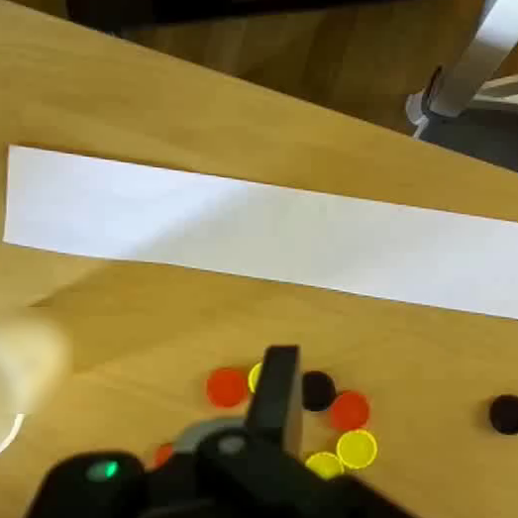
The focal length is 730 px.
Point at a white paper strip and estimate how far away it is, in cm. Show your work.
Pixel: (92, 208)
Edges: (403, 301), (418, 208)
Span in pixels = sqrt((418 - 403)^2 + (301 - 208)^2) = 94 px
Actual span: about 7.3 cm
Distance = focal length * actual span / span in pixels = 730 * 7.3 / 94 = 56.7 cm
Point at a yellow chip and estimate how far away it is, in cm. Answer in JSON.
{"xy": [356, 446], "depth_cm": 58.6}
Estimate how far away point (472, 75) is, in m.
0.660
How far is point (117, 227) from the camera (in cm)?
55.3
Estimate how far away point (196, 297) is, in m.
0.564
